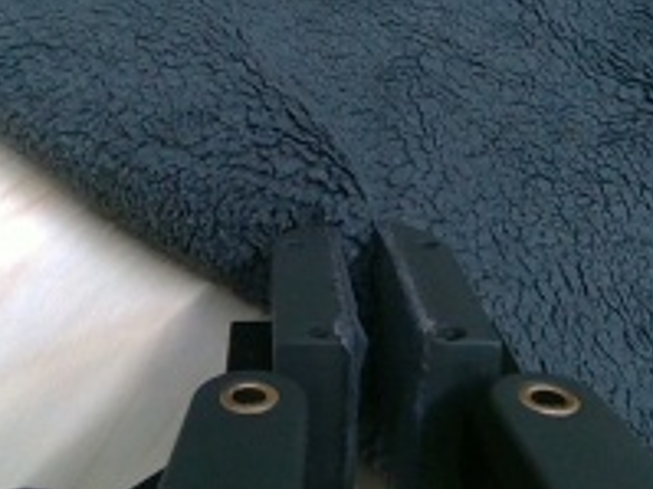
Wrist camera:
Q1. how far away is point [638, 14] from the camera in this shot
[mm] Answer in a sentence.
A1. Measured from the camera, point [638, 14] is 167 mm away.

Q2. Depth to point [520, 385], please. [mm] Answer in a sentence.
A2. Point [520, 385] lies at roughly 71 mm from the camera.

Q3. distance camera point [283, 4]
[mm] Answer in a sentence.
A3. Point [283, 4] is at a depth of 134 mm.

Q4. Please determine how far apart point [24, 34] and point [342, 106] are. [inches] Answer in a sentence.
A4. The real-world distance between point [24, 34] and point [342, 106] is approximately 2.0 in.

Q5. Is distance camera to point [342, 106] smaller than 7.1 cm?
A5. No

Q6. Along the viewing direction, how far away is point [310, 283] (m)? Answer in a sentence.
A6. The camera is separated from point [310, 283] by 0.086 m.

